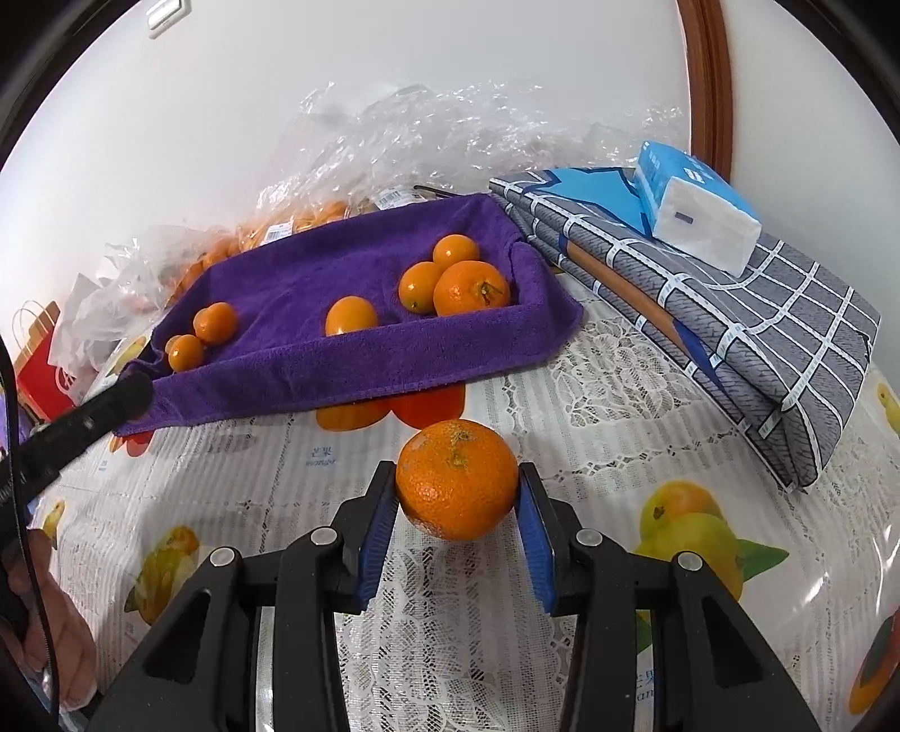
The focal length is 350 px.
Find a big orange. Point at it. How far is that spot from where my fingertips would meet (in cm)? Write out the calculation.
Where the fingertips would meet: pixel (459, 478), depth ~ 12.9 cm
Big orange: pixel (457, 471), depth ~ 10.0 cm
Forward = object depth - fingertip depth = 10.0 - 12.9 = -2.9 cm
Right of the fingertips ~ -0.1 cm
Down from the fingertips ~ -1.0 cm
Total distance = sqrt(forward**2 + right**2 + down**2) = sqrt((-2.9)**2 + (-0.1)**2 + (-1.0)**2) = 3.1 cm
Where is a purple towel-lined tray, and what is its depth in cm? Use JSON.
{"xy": [279, 364], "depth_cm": 16.5}
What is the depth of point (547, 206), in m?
0.221
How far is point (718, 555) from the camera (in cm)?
9.4
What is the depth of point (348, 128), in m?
0.356
